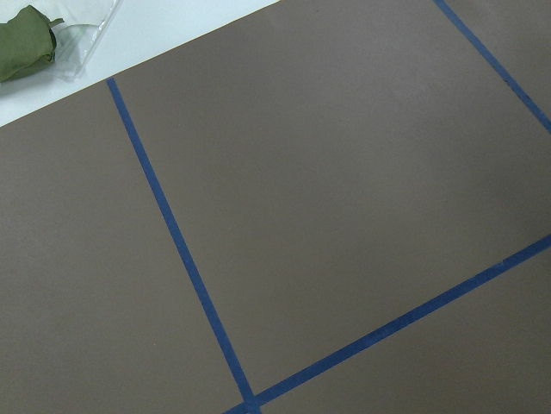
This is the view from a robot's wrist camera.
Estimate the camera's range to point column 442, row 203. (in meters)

About 0.400 meters

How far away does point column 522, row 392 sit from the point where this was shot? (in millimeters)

About 339 millimeters

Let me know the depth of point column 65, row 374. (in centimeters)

About 37.0 centimeters

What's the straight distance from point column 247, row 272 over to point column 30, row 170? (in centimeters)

About 27.3 centimeters

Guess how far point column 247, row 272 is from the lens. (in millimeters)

About 391 millimeters

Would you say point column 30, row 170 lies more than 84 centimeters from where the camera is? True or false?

False

